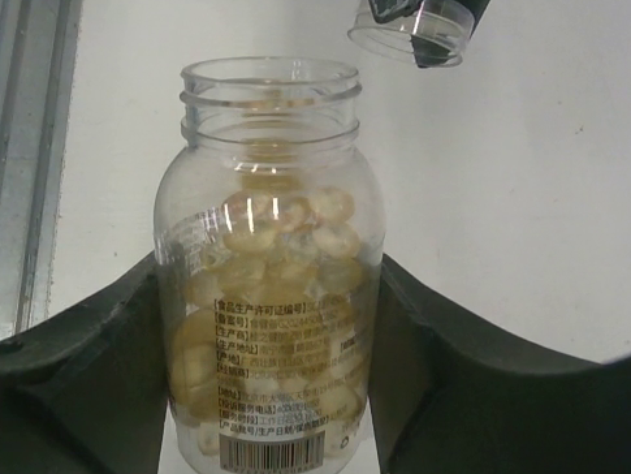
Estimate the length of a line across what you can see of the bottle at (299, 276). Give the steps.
Physical span ~ 4.7 cm
Opposite edges: (159, 276), (377, 276)
Span in pixels = 377 - 159 = 218 px
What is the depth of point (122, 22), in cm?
40.1
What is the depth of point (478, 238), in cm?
37.1
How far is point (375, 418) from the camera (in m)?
0.12
